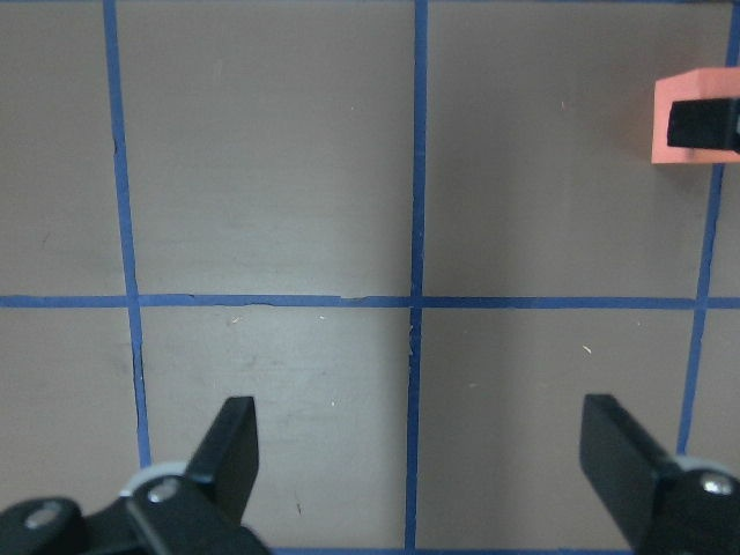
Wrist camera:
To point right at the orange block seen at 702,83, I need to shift 20.2 cm right and 12.3 cm up.
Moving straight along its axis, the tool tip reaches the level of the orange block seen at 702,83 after 24.1 cm.
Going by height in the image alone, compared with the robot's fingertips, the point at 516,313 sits higher.
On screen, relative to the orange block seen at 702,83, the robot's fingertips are lower.
